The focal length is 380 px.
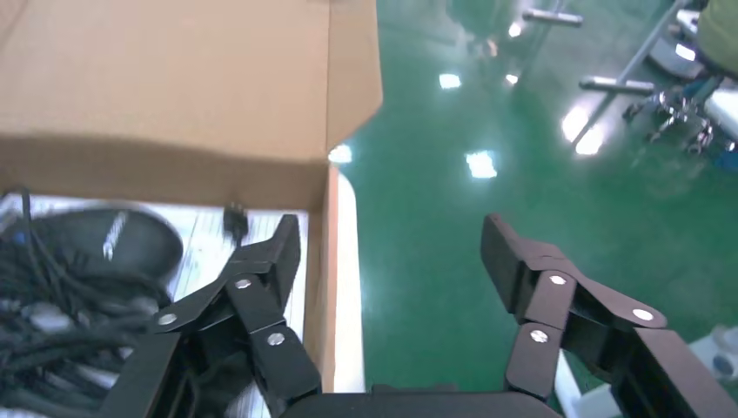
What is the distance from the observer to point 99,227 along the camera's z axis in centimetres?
24.8

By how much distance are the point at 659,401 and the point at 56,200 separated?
0.351m

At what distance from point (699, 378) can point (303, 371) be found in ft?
0.256

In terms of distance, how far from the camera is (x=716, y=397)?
0.229ft

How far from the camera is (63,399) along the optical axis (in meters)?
0.193

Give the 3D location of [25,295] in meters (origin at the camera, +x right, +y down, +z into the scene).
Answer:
(-0.200, 0.048, 0.217)

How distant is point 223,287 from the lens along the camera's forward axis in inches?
4.25

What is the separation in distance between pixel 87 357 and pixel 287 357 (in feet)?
0.637

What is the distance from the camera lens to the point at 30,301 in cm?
21.7

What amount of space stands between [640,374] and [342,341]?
180 millimetres

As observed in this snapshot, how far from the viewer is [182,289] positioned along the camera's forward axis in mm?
247

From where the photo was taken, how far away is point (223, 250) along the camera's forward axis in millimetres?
270

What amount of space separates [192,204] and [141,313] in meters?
0.095

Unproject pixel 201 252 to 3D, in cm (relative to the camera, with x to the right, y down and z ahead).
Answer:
(-12.0, 2.8, 26.6)

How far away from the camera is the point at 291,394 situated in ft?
0.237

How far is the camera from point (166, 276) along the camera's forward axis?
246 millimetres

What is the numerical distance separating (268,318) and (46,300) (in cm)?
20.8

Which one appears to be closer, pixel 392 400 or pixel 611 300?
pixel 392 400

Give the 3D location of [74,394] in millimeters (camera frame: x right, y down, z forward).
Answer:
(-154, 94, 195)
